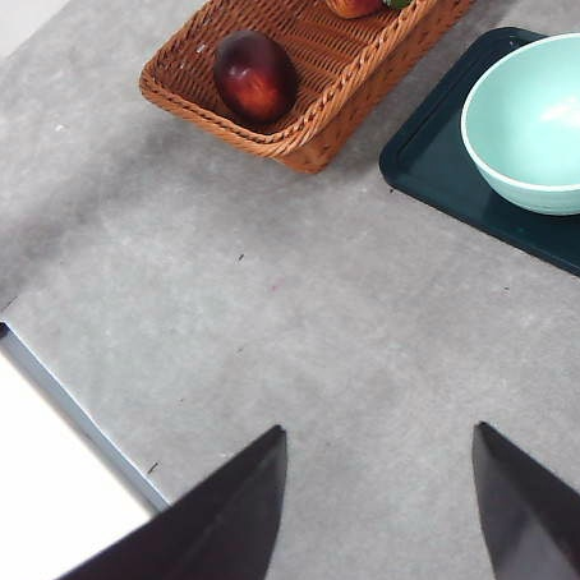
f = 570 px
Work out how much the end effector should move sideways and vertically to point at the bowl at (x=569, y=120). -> Right: 12.8 cm, up: 4.7 cm
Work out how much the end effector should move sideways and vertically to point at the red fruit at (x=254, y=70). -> Left: 9.2 cm, up: 7.9 cm
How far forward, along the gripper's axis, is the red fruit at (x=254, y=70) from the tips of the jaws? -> 36.5 cm
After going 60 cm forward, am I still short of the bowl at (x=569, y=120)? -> No
